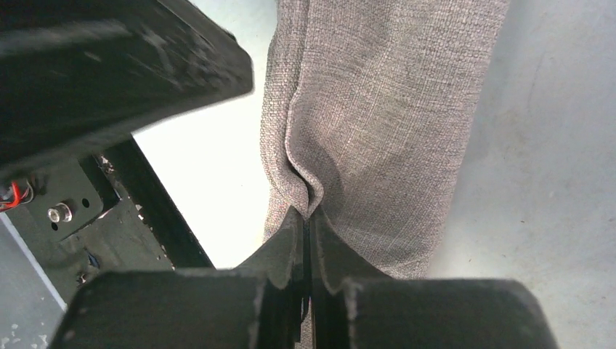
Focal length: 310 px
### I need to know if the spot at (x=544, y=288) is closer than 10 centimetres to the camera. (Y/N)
N

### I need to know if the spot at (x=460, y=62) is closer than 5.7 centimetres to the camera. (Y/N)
N

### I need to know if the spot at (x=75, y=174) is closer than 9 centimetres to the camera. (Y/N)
N

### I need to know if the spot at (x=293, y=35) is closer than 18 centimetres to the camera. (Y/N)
Y

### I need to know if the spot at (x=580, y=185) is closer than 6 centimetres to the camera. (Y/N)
N

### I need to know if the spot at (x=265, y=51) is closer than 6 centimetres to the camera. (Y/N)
N

